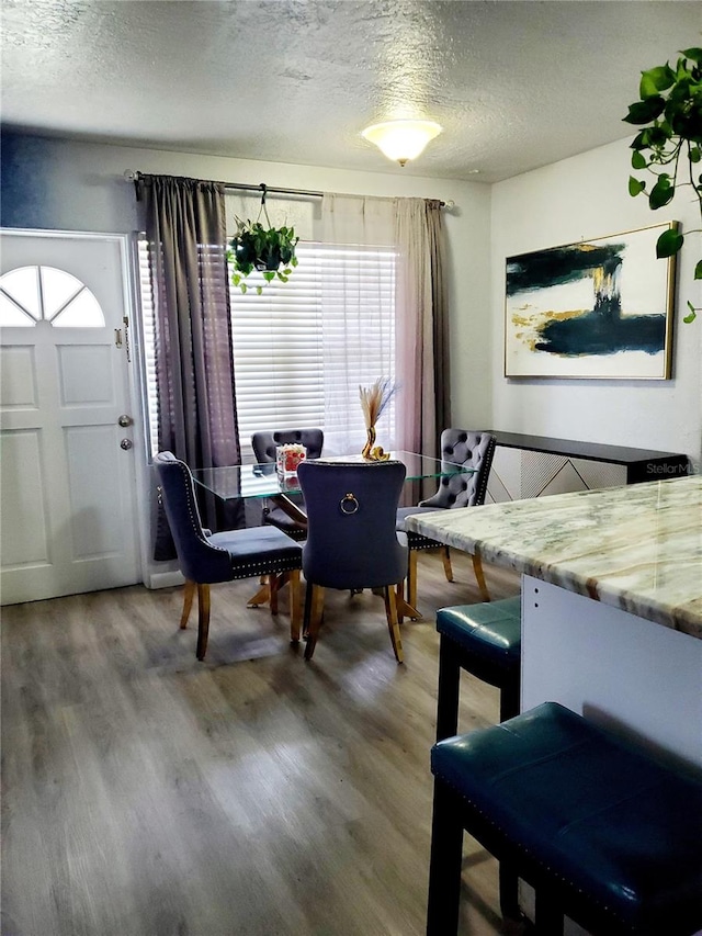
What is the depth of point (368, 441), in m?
3.781
